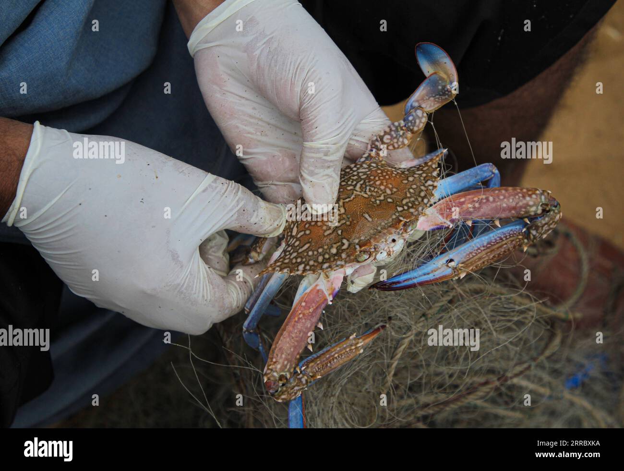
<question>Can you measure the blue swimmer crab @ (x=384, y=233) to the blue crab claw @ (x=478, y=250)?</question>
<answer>6.6 centimetres</answer>
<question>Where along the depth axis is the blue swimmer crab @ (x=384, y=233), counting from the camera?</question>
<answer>33.1 centimetres</answer>
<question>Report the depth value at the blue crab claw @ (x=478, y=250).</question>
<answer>35.5 centimetres</answer>
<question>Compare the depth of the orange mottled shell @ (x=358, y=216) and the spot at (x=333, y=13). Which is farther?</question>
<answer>The spot at (x=333, y=13)</answer>
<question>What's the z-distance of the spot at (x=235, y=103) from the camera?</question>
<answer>36.6 centimetres</answer>
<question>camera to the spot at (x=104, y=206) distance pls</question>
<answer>32.6 centimetres</answer>
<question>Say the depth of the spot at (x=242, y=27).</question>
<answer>35.1 centimetres</answer>
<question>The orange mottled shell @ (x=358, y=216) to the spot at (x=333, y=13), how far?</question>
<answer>15.7 centimetres</answer>
